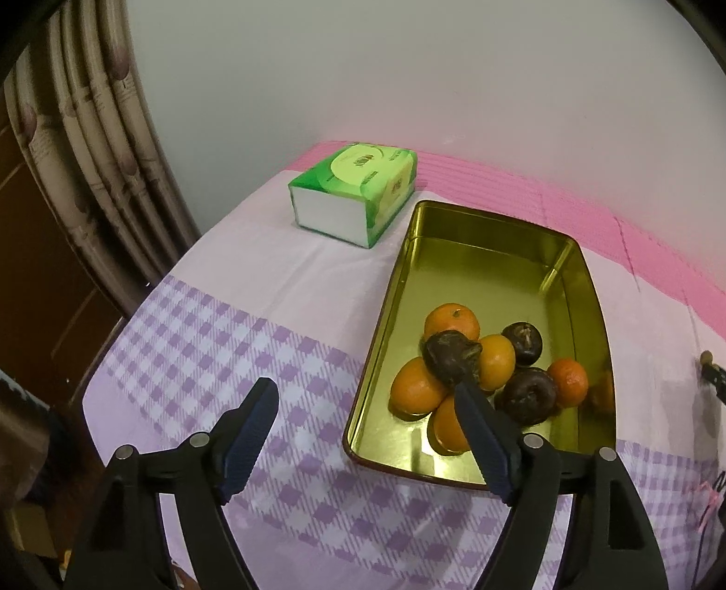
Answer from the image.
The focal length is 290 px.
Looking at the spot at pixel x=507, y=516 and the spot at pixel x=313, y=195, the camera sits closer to the spot at pixel x=507, y=516.
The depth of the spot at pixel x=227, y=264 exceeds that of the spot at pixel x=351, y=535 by 15.7 cm.
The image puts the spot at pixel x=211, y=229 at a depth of 33.6 cm.
